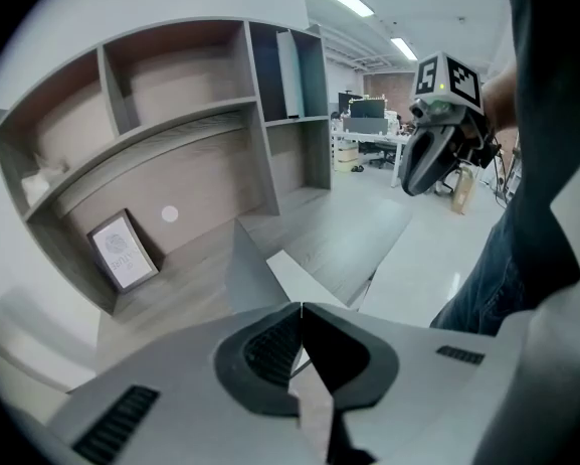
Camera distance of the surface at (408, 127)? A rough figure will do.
about 70 inches
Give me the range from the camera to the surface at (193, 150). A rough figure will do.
about 14 inches
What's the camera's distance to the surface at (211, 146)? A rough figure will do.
about 15 inches
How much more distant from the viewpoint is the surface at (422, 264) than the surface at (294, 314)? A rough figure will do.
about 35 inches
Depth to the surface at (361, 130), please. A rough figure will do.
about 79 inches
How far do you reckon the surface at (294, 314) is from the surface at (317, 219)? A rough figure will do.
about 15 inches
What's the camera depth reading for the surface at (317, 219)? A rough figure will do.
about 18 inches
